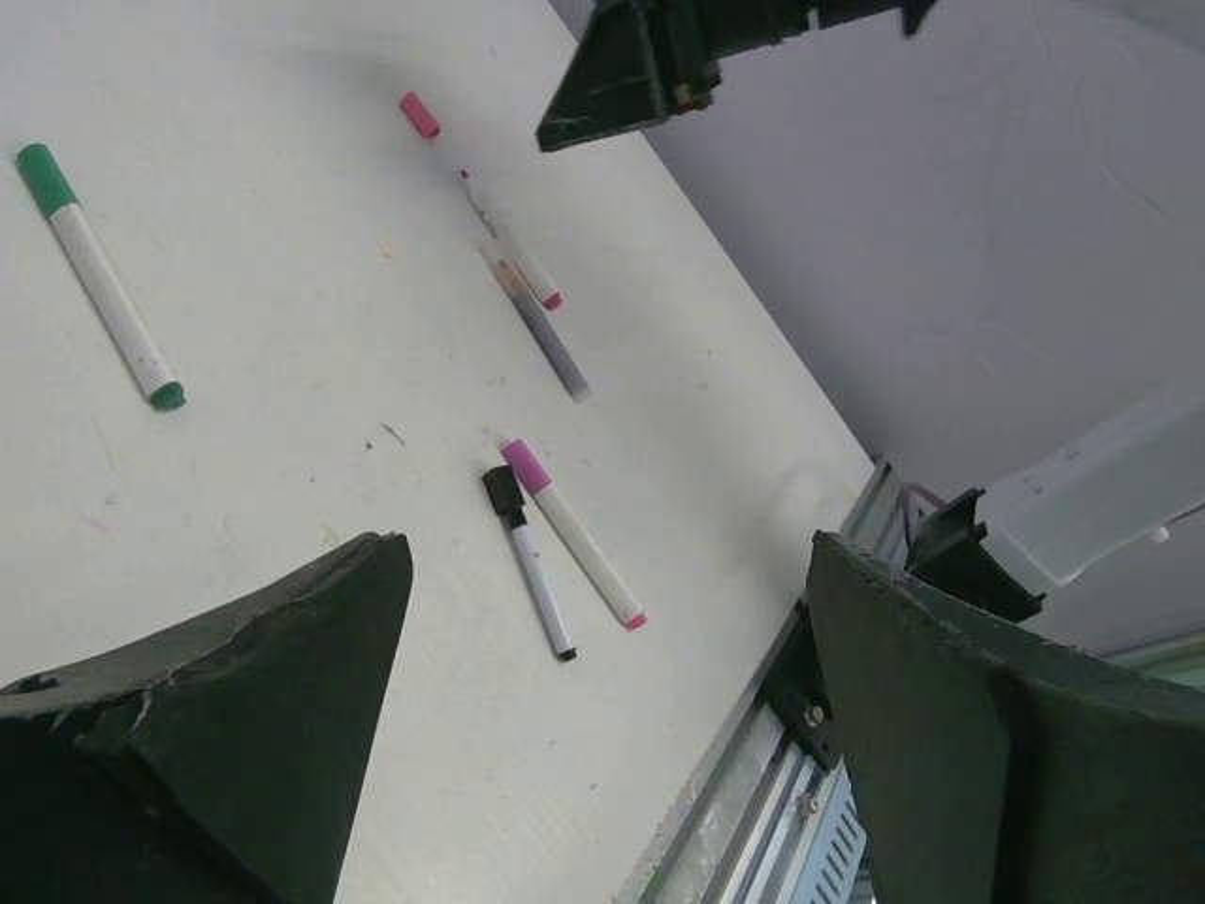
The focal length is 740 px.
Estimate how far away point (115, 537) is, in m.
0.258
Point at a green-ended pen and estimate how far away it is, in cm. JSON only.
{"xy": [160, 387], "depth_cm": 28.4}
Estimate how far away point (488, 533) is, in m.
0.371
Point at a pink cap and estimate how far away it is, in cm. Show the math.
Location: (530, 471)
Edge pixels: (509, 445), (542, 488)
Size in the image = sqrt((542 - 509)^2 + (488 - 445)^2) = 54 px
Actual size ≈ 3.0 cm
Distance from the camera = focal length * actual size / size in the image = 740 * 3.0 / 54 = 41.1 cm
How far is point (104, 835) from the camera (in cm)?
6.4
